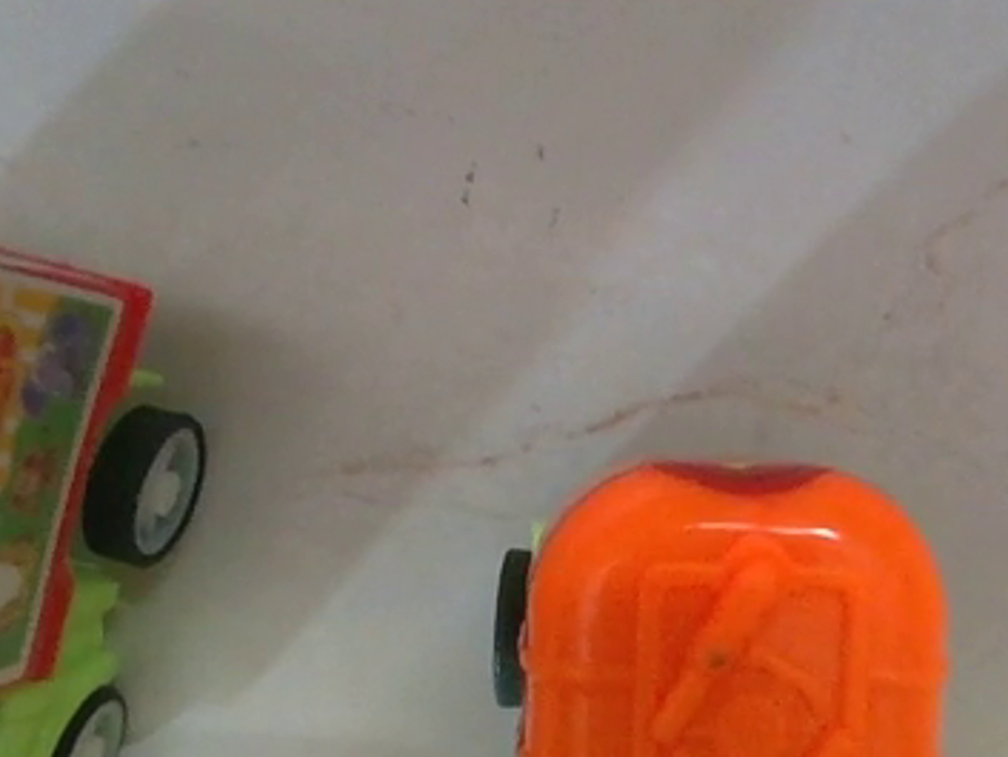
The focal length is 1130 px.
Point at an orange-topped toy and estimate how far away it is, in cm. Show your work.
Position in the image: (732, 641)
Opposite edges: (526, 709), (938, 709)
Size in the image = 938 - 526 = 412 px
True size ≈ 2.4 cm
Distance from the camera = focal length × true size / size in the image = 1130 × 2.4 / 412 = 6.6 cm
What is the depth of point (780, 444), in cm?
9.8
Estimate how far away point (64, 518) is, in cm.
8.0
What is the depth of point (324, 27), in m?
0.096
